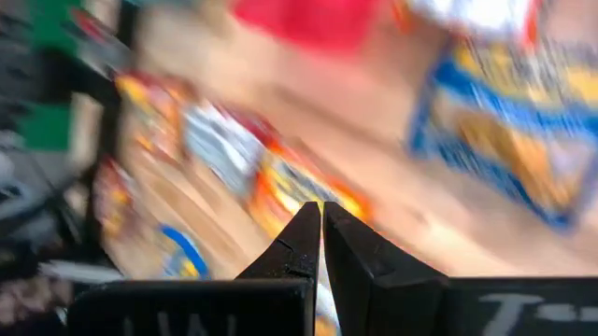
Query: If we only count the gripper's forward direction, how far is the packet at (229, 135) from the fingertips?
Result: 10 in.
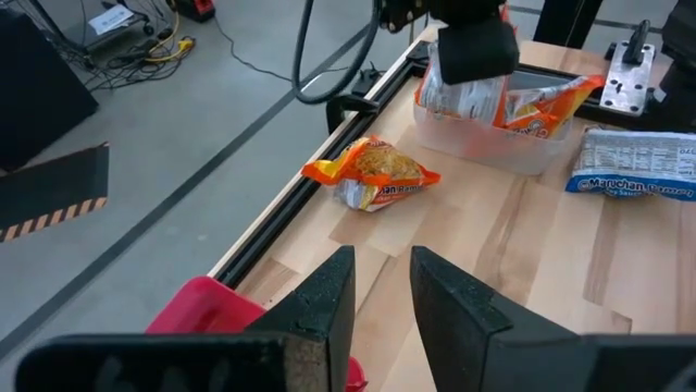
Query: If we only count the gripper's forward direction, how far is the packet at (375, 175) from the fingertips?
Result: 12 in.
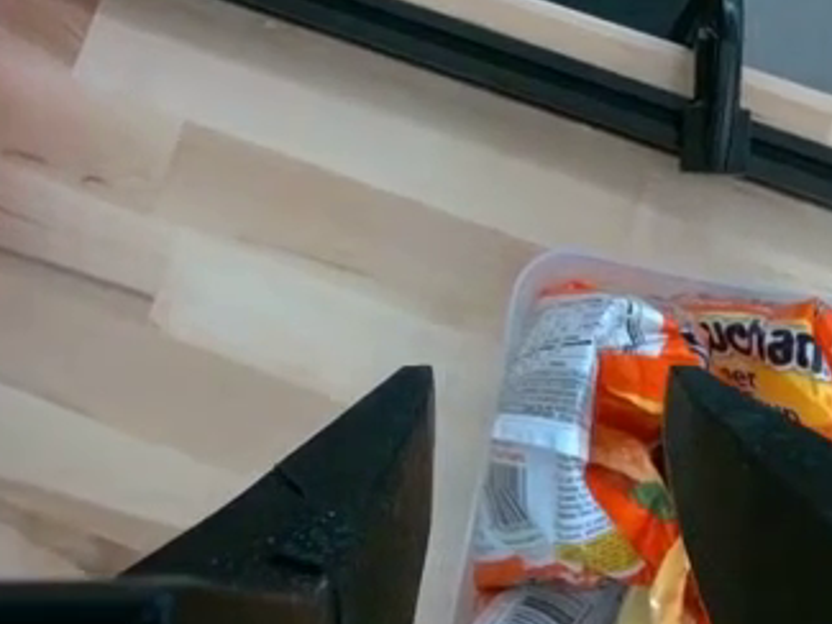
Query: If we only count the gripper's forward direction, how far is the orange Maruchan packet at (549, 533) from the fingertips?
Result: 4 in.
